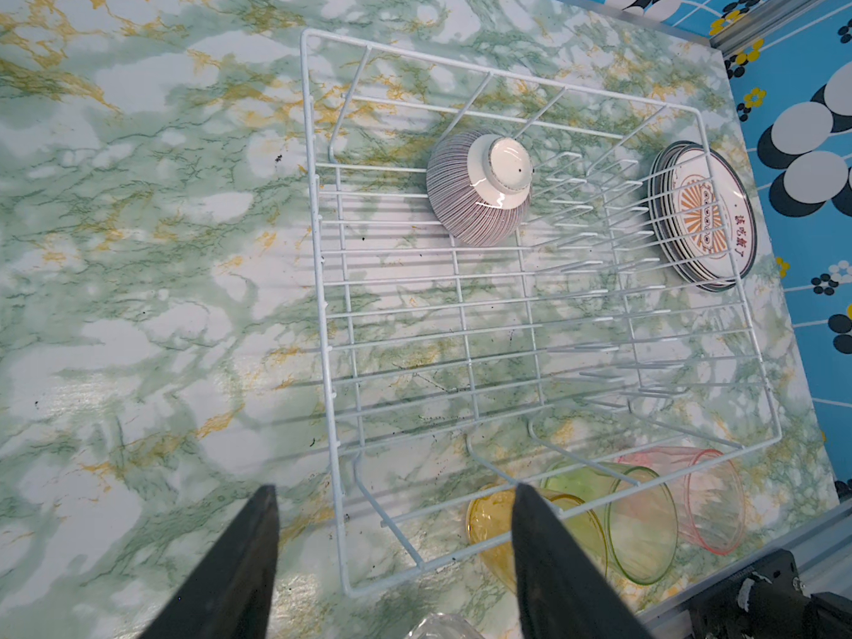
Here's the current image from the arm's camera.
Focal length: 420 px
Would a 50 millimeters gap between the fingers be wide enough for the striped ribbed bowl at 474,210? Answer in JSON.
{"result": false}
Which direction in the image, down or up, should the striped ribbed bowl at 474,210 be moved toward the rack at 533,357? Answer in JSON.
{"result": "down"}
